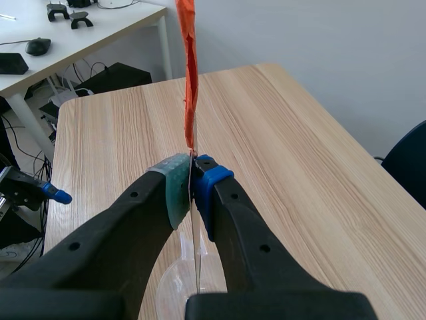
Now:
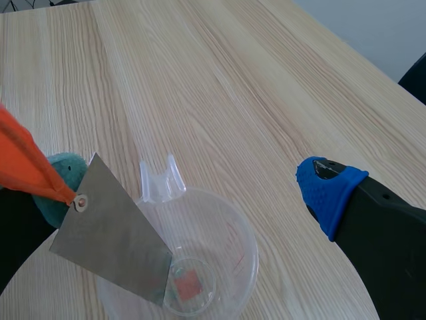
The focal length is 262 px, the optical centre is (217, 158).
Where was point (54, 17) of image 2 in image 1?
[116, 100]
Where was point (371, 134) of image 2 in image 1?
[349, 207]
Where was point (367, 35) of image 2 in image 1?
[369, 103]
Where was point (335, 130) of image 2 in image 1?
[322, 202]
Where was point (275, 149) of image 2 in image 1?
[273, 217]
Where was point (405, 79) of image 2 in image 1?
[388, 156]
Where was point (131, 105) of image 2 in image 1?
hidden
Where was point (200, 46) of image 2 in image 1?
[223, 127]
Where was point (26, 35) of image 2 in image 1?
[97, 115]
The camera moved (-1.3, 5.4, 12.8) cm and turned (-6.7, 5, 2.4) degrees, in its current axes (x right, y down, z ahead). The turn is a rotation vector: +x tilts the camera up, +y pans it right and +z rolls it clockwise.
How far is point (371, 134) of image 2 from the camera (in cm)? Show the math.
In image 1: (349, 207)
Lens distortion: small
With the camera's turn undone = (349, 207) rotated by (6.7, -5, -2.4) degrees = (321, 170)
Shift in x = 321 - 371 = -50 px
Pixels from centre = 321 - 217 = 104 px
Depth = (focal length * move right - pixels from centre * move ahead) / shift = (262 * (-1.3) - 104 * 12.8) / (-50) = (-340.6 - 1331.2) / (-50) = -1671.8 / (-50) = 33.4 cm
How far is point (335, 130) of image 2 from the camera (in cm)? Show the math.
In image 1: (322, 202)
Lens distortion: small
With the camera's turn undone = (322, 202) rotated by (6.7, -5, -2.4) degrees = (296, 166)
Shift in x = 296 - 335 = -39 px
Pixels from centre = 296 - 217 = 79 px
Depth = (focal length * move right - pixels from centre * move ahead) / shift = (262 * (-1.3) - 79 * 12.8) / (-39) = (-340.6 - 1011.2) / (-39) = -1351.8 / (-39) = 34.7 cm
